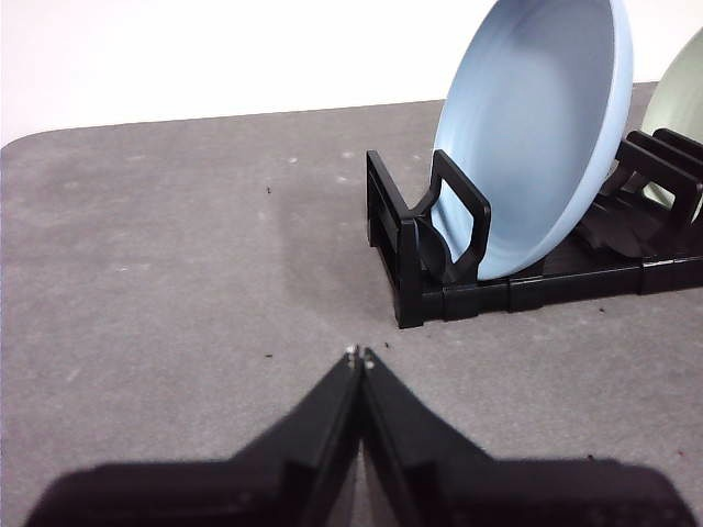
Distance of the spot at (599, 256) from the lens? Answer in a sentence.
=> The spot at (599, 256) lies at roughly 36.5 centimetres from the camera.
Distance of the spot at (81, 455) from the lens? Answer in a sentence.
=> The spot at (81, 455) lies at roughly 24.7 centimetres from the camera.
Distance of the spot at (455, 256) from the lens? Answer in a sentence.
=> The spot at (455, 256) lies at roughly 36.7 centimetres from the camera.
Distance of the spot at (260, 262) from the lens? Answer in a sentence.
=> The spot at (260, 262) lies at roughly 38.9 centimetres from the camera.
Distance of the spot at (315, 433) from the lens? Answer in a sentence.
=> The spot at (315, 433) lies at roughly 8.6 centimetres from the camera.
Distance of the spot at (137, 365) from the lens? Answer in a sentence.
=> The spot at (137, 365) lies at roughly 29.8 centimetres from the camera.
